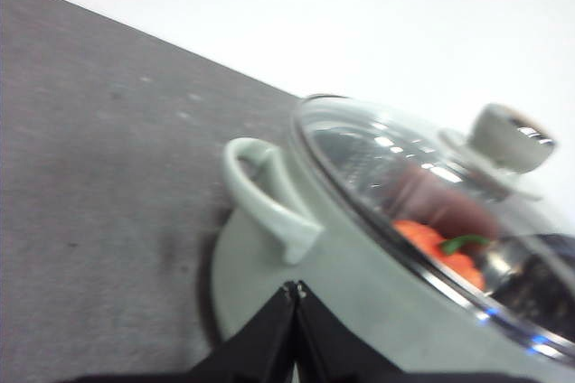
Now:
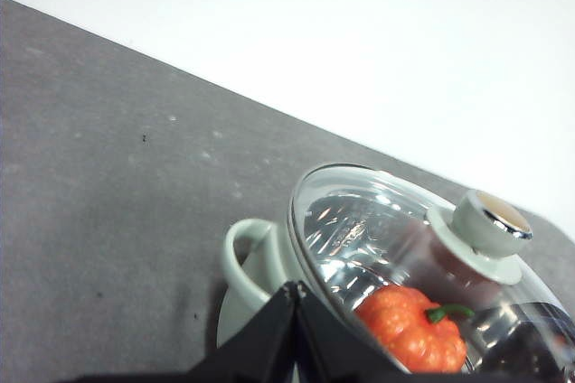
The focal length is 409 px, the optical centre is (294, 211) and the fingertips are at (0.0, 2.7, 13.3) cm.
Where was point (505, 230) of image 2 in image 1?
[531, 137]
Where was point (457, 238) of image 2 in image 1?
[477, 154]
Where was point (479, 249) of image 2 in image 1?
[502, 163]
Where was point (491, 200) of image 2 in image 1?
[510, 112]
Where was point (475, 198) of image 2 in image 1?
[495, 109]
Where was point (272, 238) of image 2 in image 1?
[276, 160]
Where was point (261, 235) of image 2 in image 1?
[263, 156]
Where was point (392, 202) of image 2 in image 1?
[393, 144]
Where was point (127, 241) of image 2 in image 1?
[103, 193]
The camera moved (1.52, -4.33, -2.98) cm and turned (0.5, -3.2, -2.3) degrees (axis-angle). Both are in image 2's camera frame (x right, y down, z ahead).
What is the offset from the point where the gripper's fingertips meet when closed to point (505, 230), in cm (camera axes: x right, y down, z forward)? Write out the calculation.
Match in image 1: (531, 137)
Lens distortion: small
Without the rotation = (531, 137) rotated by (-0.5, 3.2, 2.3) degrees = (565, 148)
Disparity in y = 148 - 230 = -82 px
Pixels from centre = 148 - 211 = -63 px
Depth = (focal length * move down - pixels from centre * move ahead) / disparity = (409 * (-4.33) - (-63) * (-2.98)) / (-82) = (-1770.97 - 187.74) / (-82) = -1958.71 / (-82) = 23.9 cm
Right of the camera = (x - centre x) * depth / focal length = (505 - 294) * 23.9 / 409 = 12.3 cm
Down from the camera = (y - centre y) * depth / focal length = (230 - 211) * 23.9 / 409 = 1.1 cm
Offset = (right, down, depth) - fingertips = (12.3, 1.1, 23.9) - (0.0, 2.7, 13.3) = (12.3, -1.6, 10.6) cm
If I closed now, would that point be between the fingertips? no
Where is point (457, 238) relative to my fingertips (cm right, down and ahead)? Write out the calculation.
Match in image 1: (477, 154)
Lens distortion: small
Without the rotation = (477, 154) rotated by (-0.5, 3.2, 2.3) degrees = (507, 164)
Disparity in y = 164 - 238 = -74 px
Pixels from centre = 164 - 211 = -47 px
Depth = (focal length * move down - pixels from centre * move ahead) / disparity = (409 * (-4.33) - (-47) * (-2.98)) / (-74) = (-1770.97 - 140.06) / (-74) = -1911.03 / (-74) = 25.8 cm
Right of the camera = (x - centre x) * depth / focal length = (457 - 294) * 25.8 / 409 = 10.3 cm
Down from the camera = (y - centre y) * depth / focal length = (238 - 211) * 25.8 / 409 = 1.7 cm
Offset = (right, down, depth) - fingertips = (10.3, 1.7, 25.8) - (0.0, 2.7, 13.3) = (10.3, -1.0, 12.5) cm
If I closed now, would that point be between the fingertips? no
